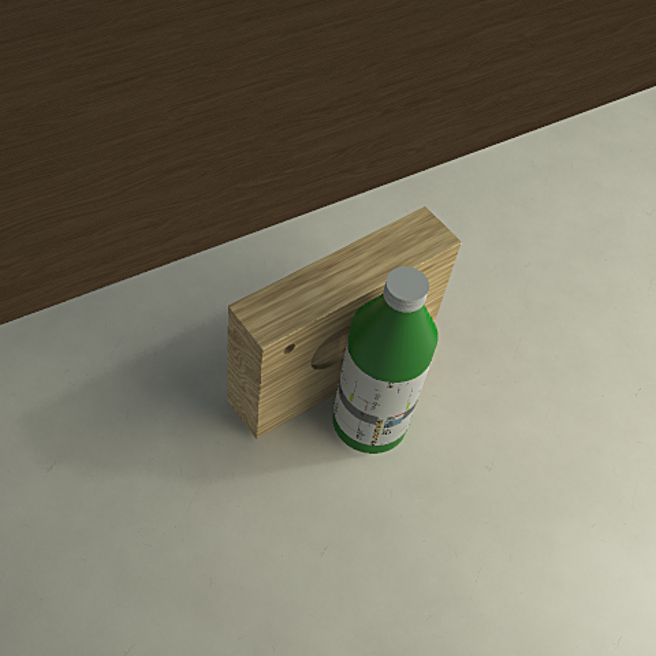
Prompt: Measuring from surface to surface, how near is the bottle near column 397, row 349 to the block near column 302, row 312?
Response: about 4 millimeters

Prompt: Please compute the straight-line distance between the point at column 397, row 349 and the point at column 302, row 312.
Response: about 76 millimeters

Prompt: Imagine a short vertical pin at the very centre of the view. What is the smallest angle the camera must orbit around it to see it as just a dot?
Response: about 36°

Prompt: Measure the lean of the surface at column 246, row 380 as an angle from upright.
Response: about 0°

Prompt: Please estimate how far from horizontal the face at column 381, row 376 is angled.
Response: about 90°

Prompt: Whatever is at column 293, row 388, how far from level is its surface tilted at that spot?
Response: about 90°

